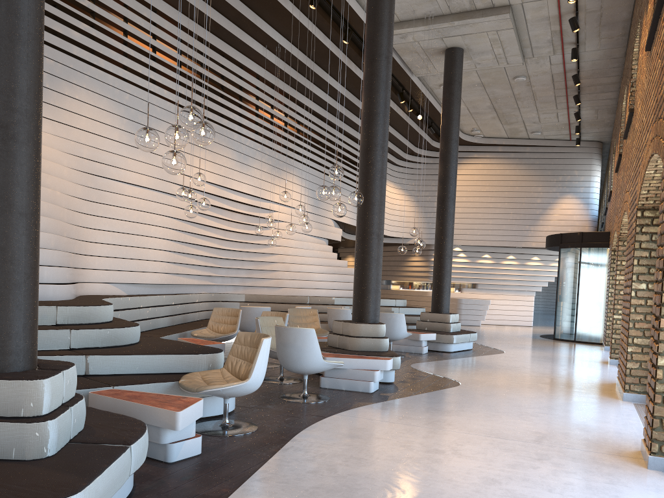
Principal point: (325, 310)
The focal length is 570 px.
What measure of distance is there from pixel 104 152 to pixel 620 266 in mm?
8551

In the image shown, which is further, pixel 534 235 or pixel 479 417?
pixel 534 235

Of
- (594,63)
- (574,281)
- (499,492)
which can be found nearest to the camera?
(499,492)

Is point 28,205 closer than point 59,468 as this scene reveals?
No

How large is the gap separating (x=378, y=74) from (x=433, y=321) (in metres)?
5.46

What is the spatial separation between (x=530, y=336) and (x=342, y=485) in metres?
13.7

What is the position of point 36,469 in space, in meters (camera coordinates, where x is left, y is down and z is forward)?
(1.24, 0.68, 2.45)

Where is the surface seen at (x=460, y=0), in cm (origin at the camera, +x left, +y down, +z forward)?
(-231, -531, 980)

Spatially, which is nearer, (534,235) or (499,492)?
(499,492)

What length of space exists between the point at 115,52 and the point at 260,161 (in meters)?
3.97

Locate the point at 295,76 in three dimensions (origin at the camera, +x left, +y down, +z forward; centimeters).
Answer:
(62, -485, 1182)

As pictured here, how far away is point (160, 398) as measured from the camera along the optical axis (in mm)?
3940

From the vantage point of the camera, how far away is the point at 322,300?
12850 millimetres

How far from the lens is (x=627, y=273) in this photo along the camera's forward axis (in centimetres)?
735

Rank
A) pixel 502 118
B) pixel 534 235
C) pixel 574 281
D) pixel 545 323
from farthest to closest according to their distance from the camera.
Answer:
pixel 545 323, pixel 534 235, pixel 502 118, pixel 574 281

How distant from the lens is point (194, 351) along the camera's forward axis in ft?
16.7

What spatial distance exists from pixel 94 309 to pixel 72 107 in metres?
3.44

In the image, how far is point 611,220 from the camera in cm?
1346

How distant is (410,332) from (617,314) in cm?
361

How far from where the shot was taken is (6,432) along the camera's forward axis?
2.53 metres

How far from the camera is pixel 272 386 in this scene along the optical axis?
6.57 m

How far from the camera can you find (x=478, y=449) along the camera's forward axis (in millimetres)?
4323

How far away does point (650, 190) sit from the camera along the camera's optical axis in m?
6.17
